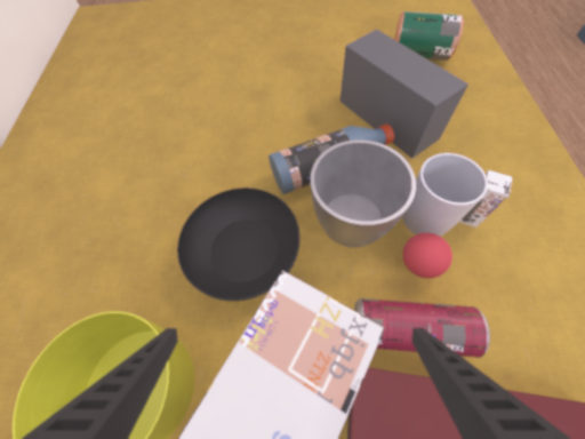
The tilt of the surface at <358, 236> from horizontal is 83°.
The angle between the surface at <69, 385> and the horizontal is 85°.
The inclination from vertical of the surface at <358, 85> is 0°.
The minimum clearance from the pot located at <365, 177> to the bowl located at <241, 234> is 3 centimeters.
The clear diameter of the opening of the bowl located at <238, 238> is 15 centimeters.
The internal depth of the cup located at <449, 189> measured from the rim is 9 centimeters.
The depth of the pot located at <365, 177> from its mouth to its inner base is 9 centimeters.
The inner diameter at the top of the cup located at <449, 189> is 7 centimeters.
